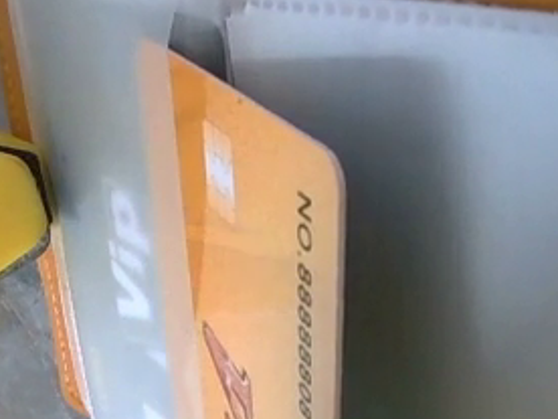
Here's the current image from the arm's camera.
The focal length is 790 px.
1. Give the pixel coordinates of the orange plastic card. If it isn't there, say "None".
(259, 347)
2. I need to know which is nearer the camera, the spot at pixel (162, 345) or the spot at pixel (470, 413). Tell me briefly.
The spot at pixel (470, 413) is nearer.
